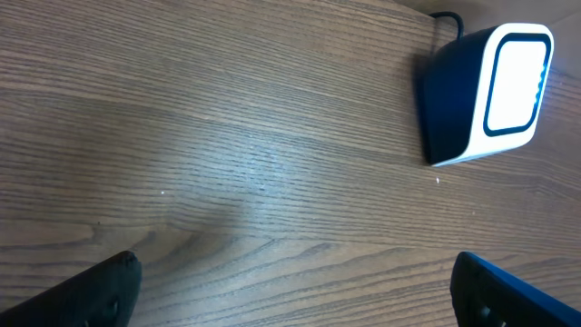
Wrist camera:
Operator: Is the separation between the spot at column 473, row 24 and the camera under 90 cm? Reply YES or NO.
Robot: YES
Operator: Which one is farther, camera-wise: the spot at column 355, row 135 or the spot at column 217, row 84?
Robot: The spot at column 355, row 135
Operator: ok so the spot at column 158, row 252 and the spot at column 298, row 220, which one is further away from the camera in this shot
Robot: The spot at column 298, row 220
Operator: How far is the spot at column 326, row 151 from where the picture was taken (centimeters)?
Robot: Around 27.1 cm
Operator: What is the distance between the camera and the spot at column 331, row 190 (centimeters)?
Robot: Around 27.1 cm
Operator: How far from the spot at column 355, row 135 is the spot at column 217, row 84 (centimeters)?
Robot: Around 13.4 cm
